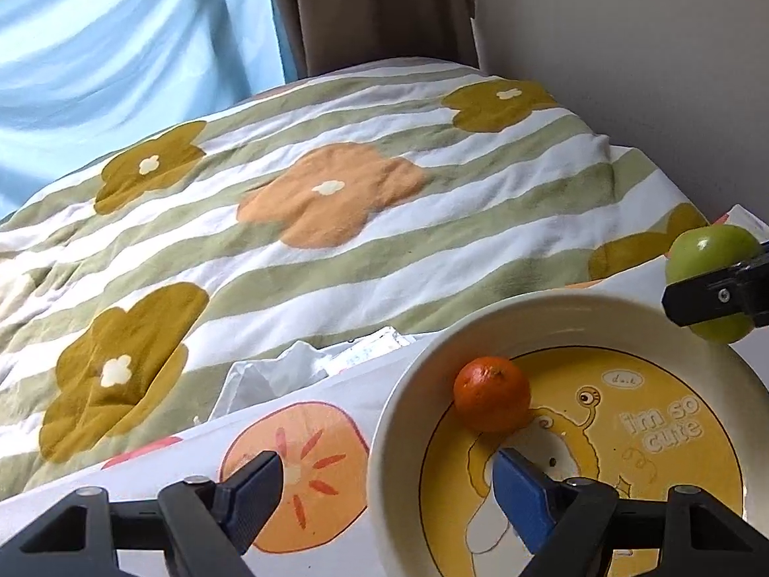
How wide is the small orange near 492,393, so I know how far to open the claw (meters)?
The small orange near 492,393 has a width of 0.038 m.
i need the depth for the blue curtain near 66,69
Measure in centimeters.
Measured from the camera, the blue curtain near 66,69 is 97.6 cm away.
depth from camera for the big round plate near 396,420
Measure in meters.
The z-distance from the camera to the big round plate near 396,420 is 0.217 m.
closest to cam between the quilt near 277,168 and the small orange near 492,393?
For the quilt near 277,168 versus the small orange near 492,393, closer to the camera is the small orange.
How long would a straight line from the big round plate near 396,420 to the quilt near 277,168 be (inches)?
Between the big round plate near 396,420 and the quilt near 277,168, the distance is 27.8 in.
